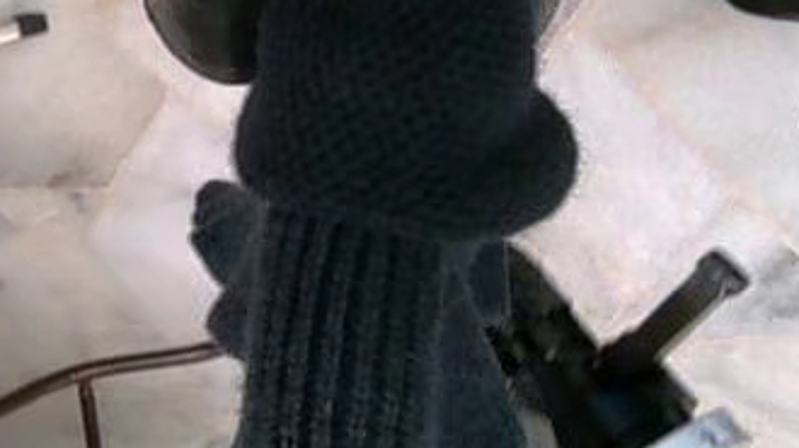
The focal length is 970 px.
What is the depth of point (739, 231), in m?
0.871
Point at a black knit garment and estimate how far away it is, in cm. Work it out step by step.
Position in the image: (400, 139)
Opposite edges: (260, 67), (563, 120)
Apparent size = √((563 - 260)² + (120 - 67)²) = 308 px
Physical size ≈ 2.1 cm
Distance from the camera = focal length · physical size / apparent size = 970 · 2.1 / 308 = 6.6 cm
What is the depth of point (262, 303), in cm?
6.8
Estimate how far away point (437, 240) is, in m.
0.063
